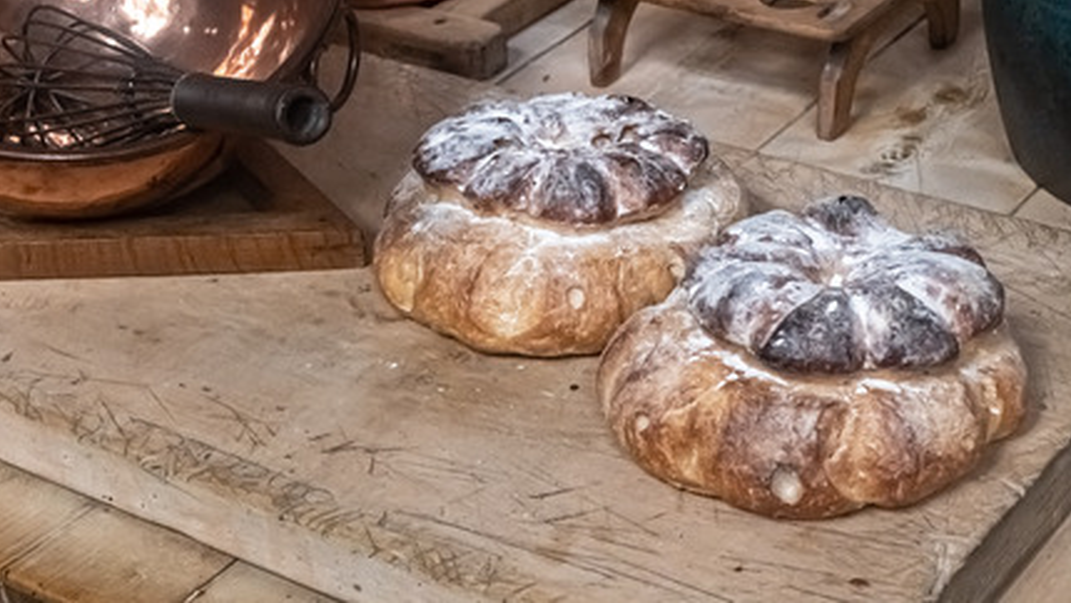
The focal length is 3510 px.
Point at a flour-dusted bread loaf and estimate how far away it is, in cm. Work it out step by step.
Pixel: (818, 367)
Endpoints: (599, 392), (1012, 342)
Size in pixels = sqrt((1012 - 599)^2 + (392 - 342)^2) = 416 px
True size: about 19.1 cm
Distance = focal length * true size / size in pixels = 3510 * 19.1 / 416 = 161.2 cm
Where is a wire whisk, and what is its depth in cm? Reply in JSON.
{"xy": [128, 93], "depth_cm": 185.0}
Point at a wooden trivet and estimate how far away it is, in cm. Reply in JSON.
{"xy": [90, 247], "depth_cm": 183.8}
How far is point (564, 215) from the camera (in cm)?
172.6
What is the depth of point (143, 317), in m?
1.804
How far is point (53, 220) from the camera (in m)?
1.867
